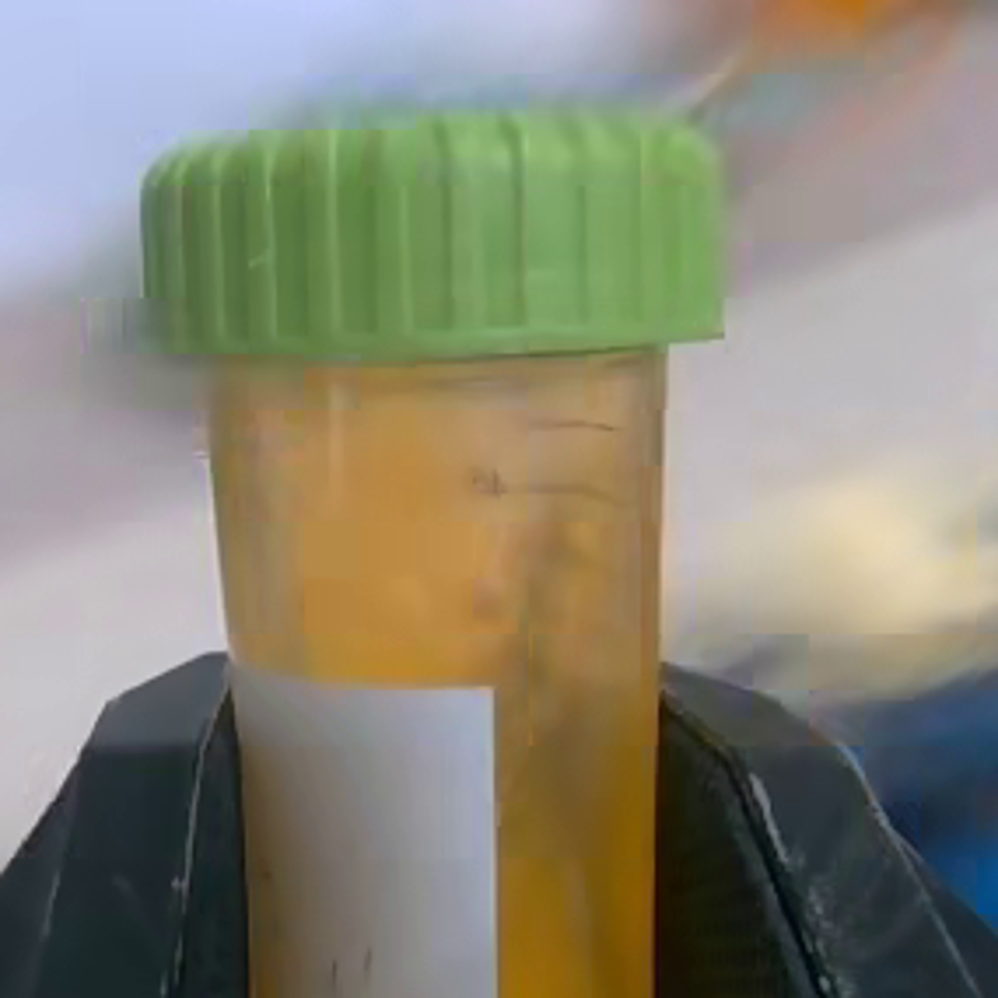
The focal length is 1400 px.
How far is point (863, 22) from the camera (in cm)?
55.9
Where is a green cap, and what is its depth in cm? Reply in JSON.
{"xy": [418, 236], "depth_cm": 6.7}
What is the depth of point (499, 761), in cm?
7.5
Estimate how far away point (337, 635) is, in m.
0.076
